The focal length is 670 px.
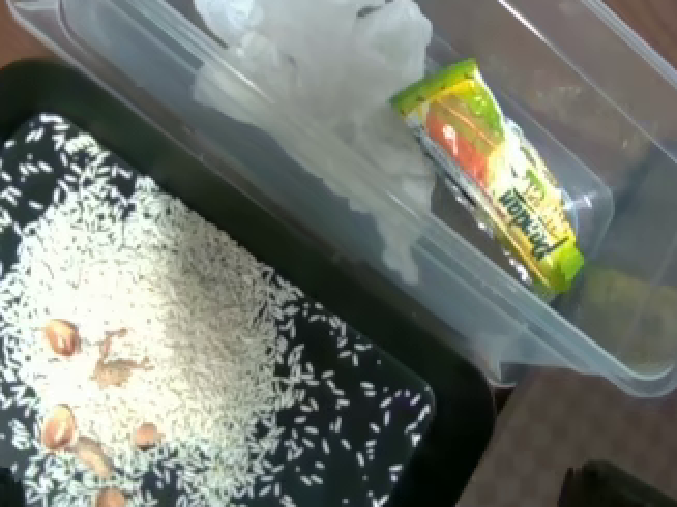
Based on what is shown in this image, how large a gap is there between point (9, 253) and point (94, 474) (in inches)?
4.17

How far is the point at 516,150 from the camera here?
371 mm

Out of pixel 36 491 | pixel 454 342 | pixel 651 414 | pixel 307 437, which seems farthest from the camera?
pixel 651 414

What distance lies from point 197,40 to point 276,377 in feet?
0.534

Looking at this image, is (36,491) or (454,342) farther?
(454,342)

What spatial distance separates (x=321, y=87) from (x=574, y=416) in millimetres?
228

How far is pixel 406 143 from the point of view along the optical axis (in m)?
0.351

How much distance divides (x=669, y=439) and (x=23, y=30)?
0.415 m

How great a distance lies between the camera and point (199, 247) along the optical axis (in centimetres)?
32.2

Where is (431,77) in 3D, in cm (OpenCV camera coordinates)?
(4.8, -9.2, 35.7)

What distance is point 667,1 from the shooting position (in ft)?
1.509

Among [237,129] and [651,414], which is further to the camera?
[651,414]

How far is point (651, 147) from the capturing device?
34.6 centimetres

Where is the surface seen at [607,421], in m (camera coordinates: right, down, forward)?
(0.151, 0.095, 0.389)

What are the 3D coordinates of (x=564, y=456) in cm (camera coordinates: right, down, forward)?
(12.3, 11.1, 37.6)

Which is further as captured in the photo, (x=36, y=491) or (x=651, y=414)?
(x=651, y=414)

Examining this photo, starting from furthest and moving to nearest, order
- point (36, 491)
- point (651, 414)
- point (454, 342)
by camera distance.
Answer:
point (651, 414), point (454, 342), point (36, 491)

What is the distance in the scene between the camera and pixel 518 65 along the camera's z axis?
354 mm

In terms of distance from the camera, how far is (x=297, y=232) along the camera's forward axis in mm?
331

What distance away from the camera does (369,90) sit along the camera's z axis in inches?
13.27

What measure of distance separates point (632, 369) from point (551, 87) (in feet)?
0.488

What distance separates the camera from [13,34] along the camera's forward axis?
310mm

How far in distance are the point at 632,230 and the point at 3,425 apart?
32.6 centimetres
